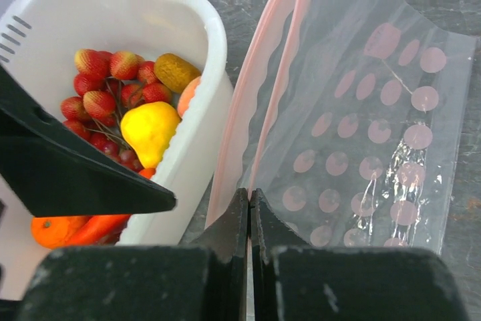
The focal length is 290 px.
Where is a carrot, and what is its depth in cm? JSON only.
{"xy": [103, 224], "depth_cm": 33.6}
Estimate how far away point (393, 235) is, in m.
0.308
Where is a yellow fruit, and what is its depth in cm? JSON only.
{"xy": [151, 120], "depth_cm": 34.8}
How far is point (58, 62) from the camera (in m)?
0.380
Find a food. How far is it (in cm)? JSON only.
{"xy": [53, 230], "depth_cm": 35.0}
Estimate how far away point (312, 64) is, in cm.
37.2
